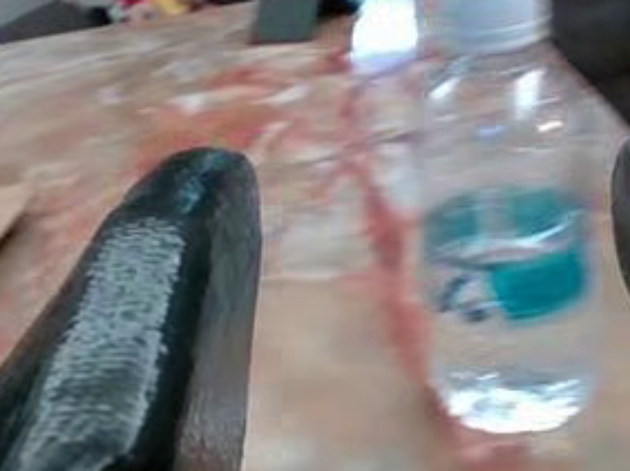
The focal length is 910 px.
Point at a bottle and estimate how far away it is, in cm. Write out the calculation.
Position in the image: (510, 264)
Opposite edges: (423, 205), (588, 197)
Span in pixels = √((588 - 423)² + (205 - 197)²) = 165 px
Actual span ≈ 4.9 cm
Depth = focal length × actual span / span in pixels = 910 × 4.9 / 165 = 27.0 cm
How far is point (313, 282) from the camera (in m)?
0.413
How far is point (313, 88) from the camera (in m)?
0.703
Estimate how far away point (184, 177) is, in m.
0.079
